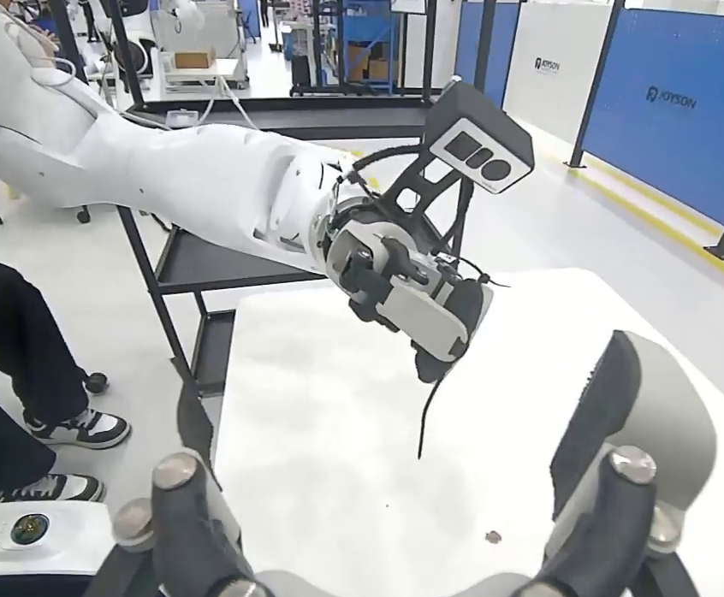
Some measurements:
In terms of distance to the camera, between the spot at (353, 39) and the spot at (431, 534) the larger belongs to the spot at (353, 39).
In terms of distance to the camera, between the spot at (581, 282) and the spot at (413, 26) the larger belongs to the spot at (413, 26).
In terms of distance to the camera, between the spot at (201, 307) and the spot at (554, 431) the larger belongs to the spot at (201, 307).
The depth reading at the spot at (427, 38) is 93 centimeters.
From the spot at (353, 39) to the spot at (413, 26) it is 34 centimeters.
